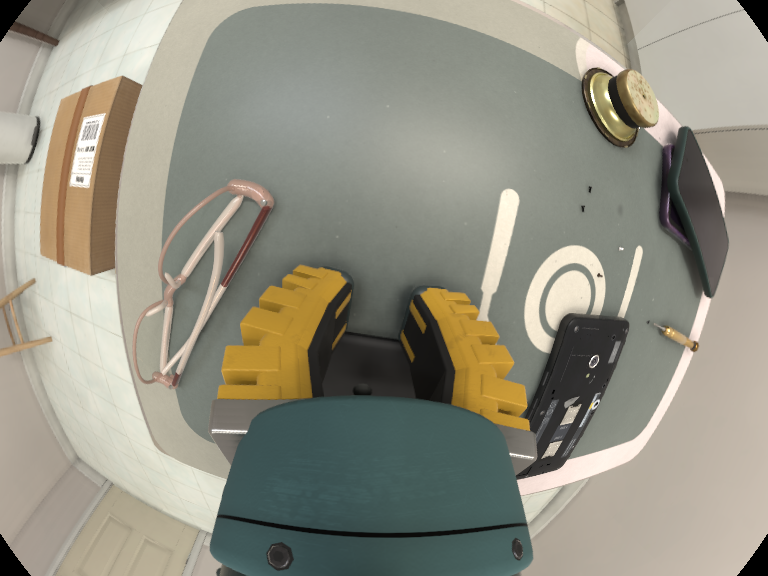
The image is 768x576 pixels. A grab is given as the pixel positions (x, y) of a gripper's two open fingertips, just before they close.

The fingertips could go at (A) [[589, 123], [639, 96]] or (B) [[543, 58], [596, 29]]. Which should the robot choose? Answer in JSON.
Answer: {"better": "A", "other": "misses"}

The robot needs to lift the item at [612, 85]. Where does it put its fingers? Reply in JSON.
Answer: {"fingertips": [[605, 61], [635, 155]]}

